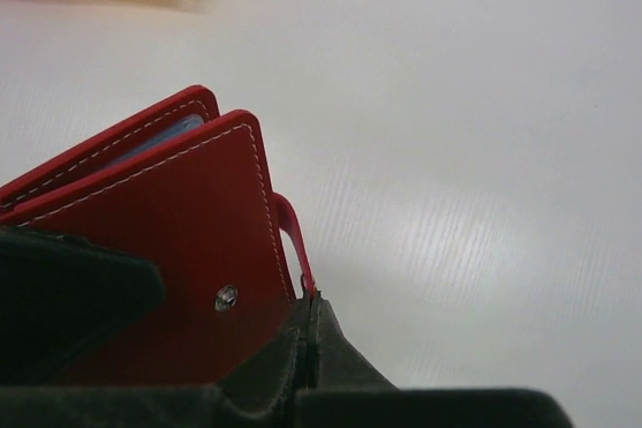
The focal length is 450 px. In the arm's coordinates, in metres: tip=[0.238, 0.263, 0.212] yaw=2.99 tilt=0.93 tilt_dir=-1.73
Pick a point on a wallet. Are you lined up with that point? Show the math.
Wallet: pixel (168, 188)
Where the gripper would land if it went straight down: (321, 292)
Error right in the picture: about -0.033 m
Error up in the picture: about 0.032 m
Picture right, in the arm's axes = (cos(yaw), sin(yaw)) = (cos(2.99), sin(2.99)) = (-0.989, 0.151)
Picture up, in the arm's axes = (-sin(yaw), cos(yaw)) = (-0.151, -0.989)
Move = error right * picture right + error up * picture up = -0.033 * (-0.989, 0.151) + 0.032 * (-0.151, -0.989) = (0.028, -0.037) m
New position = tip + move = (0.238, 0.263) + (0.028, -0.037) = (0.266, 0.226) m
Distance to move = sqrt(0.028^2 + (-0.037)^2) = 0.046 m
Lined up (within 0.02 m)? 0.046 >= 0.02, so no
